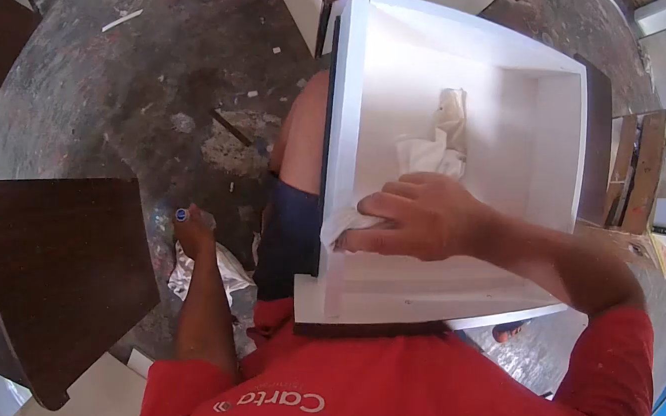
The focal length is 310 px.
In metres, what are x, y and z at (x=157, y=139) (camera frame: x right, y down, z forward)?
(-0.554, -0.211, 0.842)

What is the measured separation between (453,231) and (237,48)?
0.856m

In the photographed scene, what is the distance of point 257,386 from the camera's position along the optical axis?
23.3 cm

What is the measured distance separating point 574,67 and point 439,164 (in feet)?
0.886

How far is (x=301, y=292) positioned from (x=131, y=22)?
1.109m

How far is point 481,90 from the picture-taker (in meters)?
0.392

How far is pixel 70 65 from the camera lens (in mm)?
767

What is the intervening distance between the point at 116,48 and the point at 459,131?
1.129 metres

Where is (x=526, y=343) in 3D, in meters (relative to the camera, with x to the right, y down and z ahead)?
(0.819, 0.582, 1.023)

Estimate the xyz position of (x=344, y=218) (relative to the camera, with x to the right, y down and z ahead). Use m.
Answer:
(0.011, 0.010, 0.295)

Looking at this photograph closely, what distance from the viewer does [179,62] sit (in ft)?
2.667

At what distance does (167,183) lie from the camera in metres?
0.851

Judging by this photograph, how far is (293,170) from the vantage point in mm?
433

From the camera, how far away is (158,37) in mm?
799

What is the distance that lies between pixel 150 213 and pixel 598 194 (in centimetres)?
137.9

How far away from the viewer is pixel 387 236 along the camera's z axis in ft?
0.895

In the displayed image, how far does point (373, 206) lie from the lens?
29.0cm
